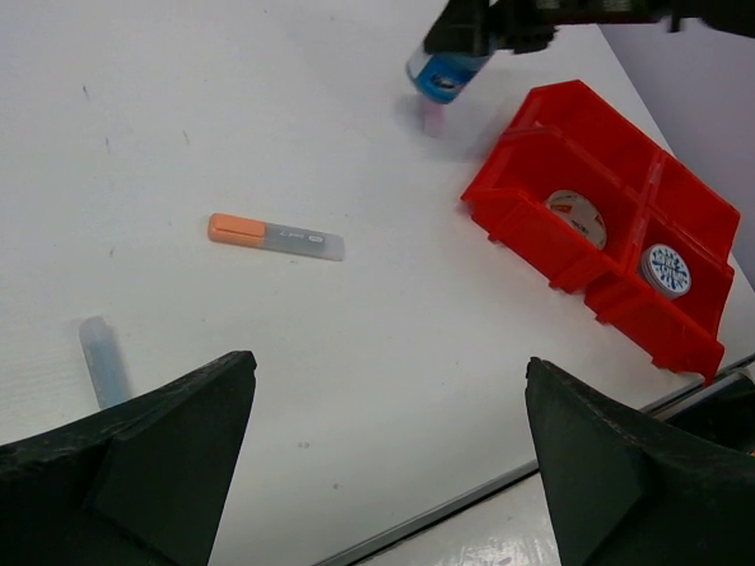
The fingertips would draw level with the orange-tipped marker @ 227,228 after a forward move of 23.2cm.
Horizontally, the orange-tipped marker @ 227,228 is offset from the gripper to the left.
